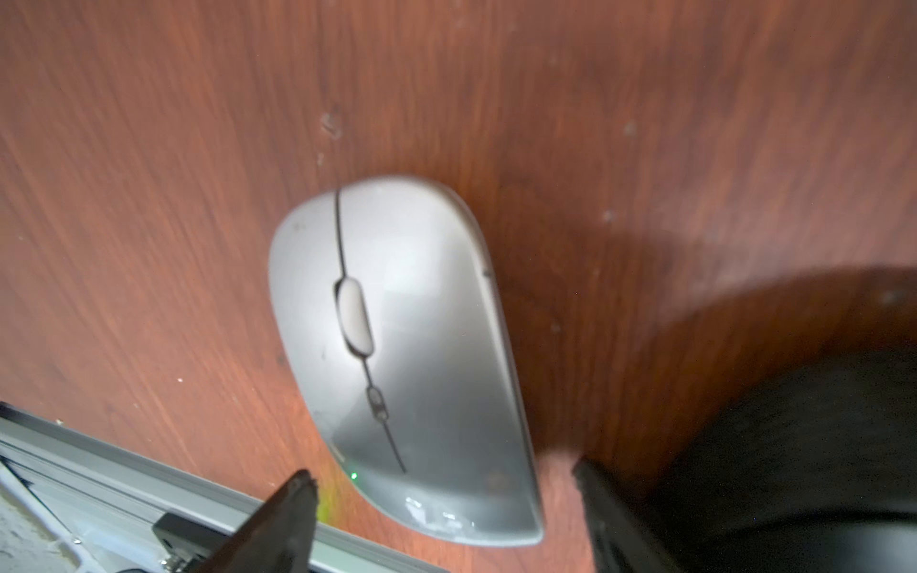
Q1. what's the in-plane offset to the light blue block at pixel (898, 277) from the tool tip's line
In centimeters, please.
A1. I don't see any light blue block in this image.

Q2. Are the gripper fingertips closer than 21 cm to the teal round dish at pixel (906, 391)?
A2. I can't see the teal round dish here.

Q3. Can you see the silver mouse?
A3. Yes.

Q4. At which pixel can you see a metal rail, and how far away, in centimeters?
A4. (99, 471), 22.1 cm

